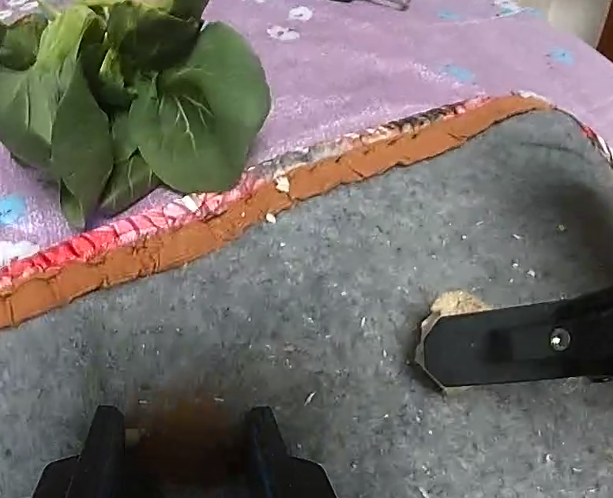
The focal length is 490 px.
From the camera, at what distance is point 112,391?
12.1 cm

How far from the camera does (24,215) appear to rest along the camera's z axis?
0.559 feet

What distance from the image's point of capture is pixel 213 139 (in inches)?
6.70

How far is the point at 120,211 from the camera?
0.547 feet

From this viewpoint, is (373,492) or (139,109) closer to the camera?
(373,492)

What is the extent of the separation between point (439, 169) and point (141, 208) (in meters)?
0.122

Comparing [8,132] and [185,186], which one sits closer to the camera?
[8,132]

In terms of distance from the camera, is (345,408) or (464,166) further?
(464,166)

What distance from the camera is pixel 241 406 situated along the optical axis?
0.417ft

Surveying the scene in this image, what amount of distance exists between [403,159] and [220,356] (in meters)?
0.111

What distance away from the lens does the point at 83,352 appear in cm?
12.5

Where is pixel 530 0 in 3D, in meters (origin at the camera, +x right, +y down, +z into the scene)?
(0.659, -0.685, 1.118)

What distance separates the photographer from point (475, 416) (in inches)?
5.31

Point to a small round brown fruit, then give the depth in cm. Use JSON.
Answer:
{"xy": [190, 452], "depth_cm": 11.6}

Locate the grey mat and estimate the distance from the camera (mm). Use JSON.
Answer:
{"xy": [479, 470], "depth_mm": 124}

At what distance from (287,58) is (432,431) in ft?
0.706

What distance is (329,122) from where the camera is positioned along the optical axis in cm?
21.4

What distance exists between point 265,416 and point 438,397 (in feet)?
0.185

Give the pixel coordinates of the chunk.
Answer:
(457,302)

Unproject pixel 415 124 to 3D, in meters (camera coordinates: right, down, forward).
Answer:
(0.051, -0.056, 0.212)
